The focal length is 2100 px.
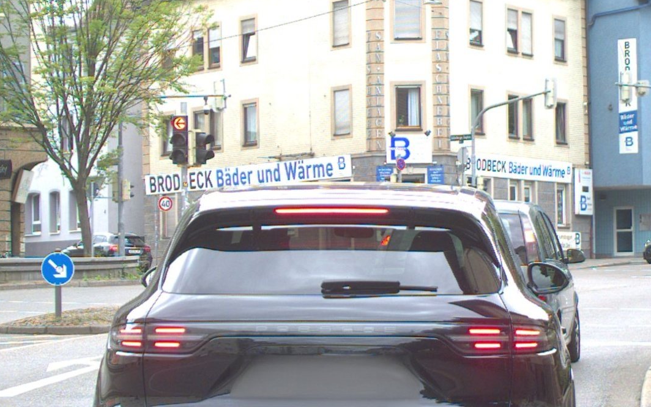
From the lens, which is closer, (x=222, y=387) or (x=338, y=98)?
(x=222, y=387)

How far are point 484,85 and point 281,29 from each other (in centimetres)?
885

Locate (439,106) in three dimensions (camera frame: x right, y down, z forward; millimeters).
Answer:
(4027, -3387, 74151)

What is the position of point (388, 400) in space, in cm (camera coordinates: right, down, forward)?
(23, 72, 774)

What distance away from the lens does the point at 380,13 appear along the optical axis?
245 ft

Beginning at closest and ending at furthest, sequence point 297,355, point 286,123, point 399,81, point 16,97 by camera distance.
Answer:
point 297,355
point 16,97
point 399,81
point 286,123

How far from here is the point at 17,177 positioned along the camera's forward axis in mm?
62776

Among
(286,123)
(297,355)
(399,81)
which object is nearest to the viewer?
(297,355)

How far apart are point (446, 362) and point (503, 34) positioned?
69.2 metres

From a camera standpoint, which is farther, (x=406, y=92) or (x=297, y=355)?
(x=406, y=92)

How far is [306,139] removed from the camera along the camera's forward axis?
78254 mm

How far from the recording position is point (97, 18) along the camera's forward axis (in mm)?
59111

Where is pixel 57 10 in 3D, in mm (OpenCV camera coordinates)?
(-7024, -5006, 55119)

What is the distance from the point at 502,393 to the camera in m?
7.78

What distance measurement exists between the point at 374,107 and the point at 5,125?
657 inches

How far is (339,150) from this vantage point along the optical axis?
251 ft

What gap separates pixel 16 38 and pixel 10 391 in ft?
136

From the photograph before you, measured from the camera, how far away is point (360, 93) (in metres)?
75.8

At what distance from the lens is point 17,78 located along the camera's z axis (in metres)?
63.1

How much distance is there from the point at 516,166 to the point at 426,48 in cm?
613

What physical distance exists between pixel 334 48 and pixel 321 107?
224cm

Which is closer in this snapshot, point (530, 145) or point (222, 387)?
point (222, 387)

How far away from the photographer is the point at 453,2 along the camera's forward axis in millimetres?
74144
